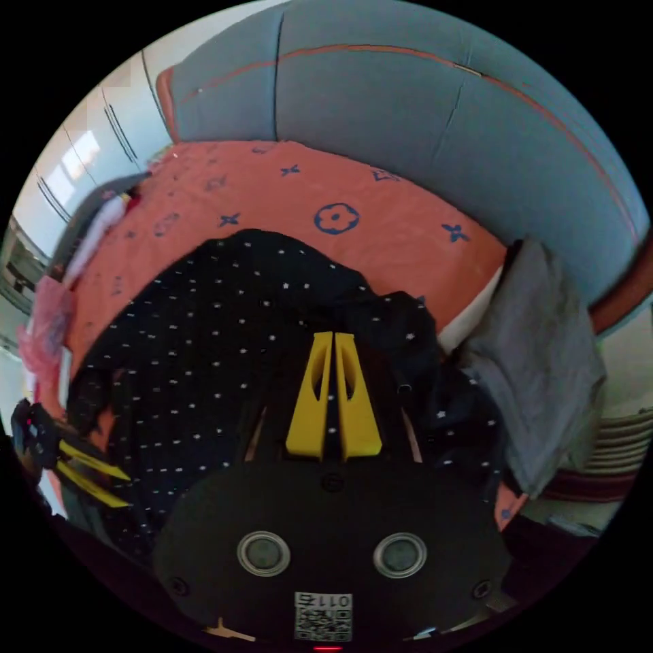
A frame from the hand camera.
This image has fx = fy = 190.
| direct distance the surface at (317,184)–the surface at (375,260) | 0.207 metres |
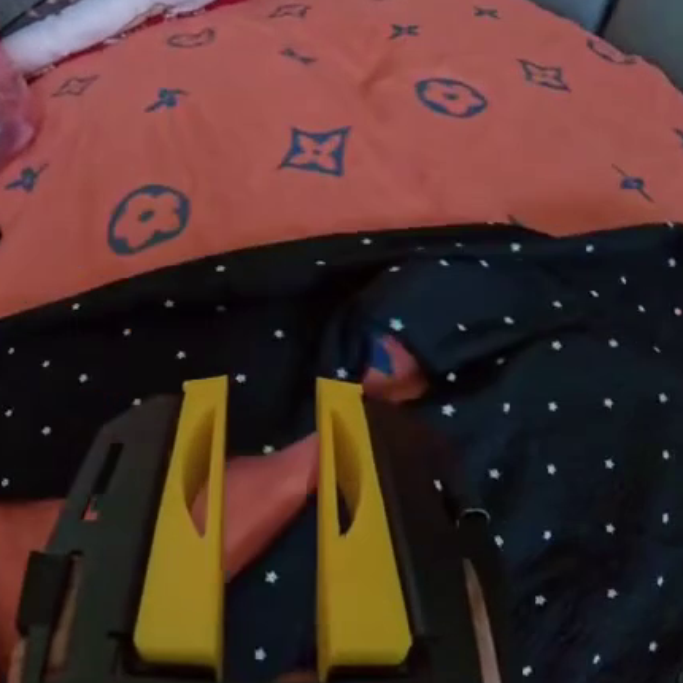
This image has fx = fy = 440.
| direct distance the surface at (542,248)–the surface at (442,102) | 0.178 metres |
